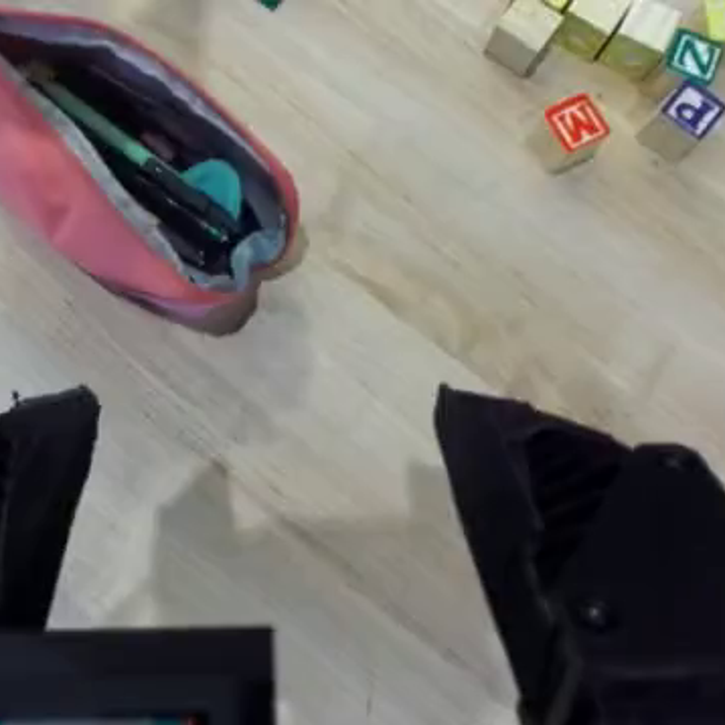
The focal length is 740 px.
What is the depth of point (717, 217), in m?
0.448
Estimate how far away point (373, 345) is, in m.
0.430
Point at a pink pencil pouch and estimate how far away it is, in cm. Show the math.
Location: (25, 67)
Endpoints: (35, 227), (163, 60)
Apparent size = sqrt((163 - 35)^2 + (227 - 60)^2) = 210 px
Physical size: about 11.1 cm
Distance from the camera = focal length * physical size / apparent size = 740 * 11.1 / 210 = 39.1 cm
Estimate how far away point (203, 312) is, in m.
0.390
